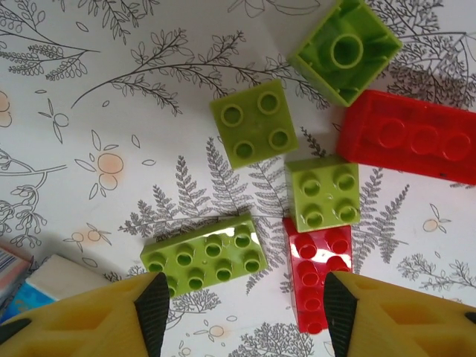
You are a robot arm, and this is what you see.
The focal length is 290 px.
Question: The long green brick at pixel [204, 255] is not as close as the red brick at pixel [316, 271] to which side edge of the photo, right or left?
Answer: Right.

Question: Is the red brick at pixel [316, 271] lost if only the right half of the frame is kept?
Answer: No.

